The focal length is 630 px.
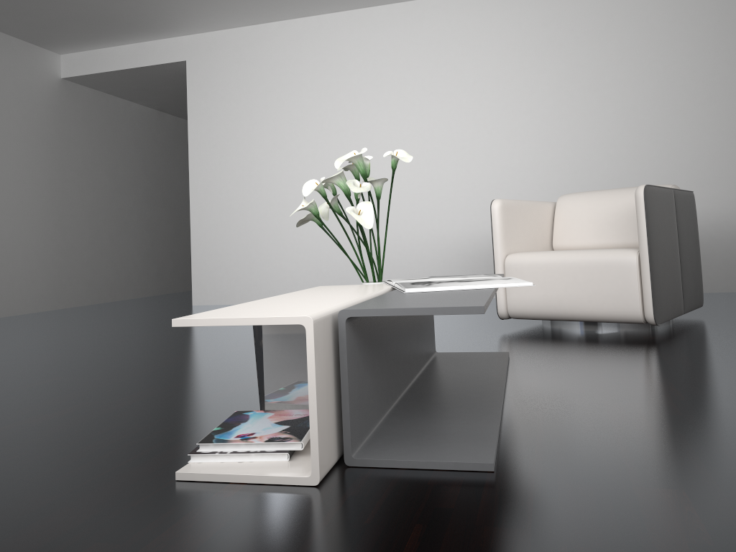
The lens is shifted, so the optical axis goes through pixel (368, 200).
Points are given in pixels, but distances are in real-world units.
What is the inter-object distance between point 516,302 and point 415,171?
2282mm

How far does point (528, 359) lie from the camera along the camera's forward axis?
234 centimetres

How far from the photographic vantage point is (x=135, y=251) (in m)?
7.22

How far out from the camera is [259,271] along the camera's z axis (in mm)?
5561

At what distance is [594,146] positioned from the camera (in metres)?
4.86

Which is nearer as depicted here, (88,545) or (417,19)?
(88,545)

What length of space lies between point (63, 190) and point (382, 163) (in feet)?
10.6

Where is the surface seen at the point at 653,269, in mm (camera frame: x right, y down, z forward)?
(1230, 301, 2724)

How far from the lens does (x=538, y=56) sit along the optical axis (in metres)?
5.02

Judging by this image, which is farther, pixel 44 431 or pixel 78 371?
pixel 78 371

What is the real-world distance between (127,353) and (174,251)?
16.9 ft

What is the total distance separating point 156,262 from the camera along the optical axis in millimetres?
7590

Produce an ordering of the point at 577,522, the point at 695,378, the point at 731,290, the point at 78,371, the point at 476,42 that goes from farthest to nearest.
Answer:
the point at 476,42 > the point at 731,290 > the point at 78,371 > the point at 695,378 > the point at 577,522

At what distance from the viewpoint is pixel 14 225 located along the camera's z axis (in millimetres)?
5598

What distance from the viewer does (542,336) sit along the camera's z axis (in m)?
2.90

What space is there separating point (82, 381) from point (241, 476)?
54.7 inches

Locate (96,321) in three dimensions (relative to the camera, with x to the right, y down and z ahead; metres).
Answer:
(-1.99, 0.89, 4.63)

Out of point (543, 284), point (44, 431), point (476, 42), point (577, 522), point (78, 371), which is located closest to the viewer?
point (577, 522)

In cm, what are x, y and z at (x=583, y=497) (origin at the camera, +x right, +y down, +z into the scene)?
(37, 50, 107)

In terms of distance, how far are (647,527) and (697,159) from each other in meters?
4.29

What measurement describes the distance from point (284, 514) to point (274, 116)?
477 cm

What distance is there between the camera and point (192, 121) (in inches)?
230

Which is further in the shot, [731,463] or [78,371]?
[78,371]
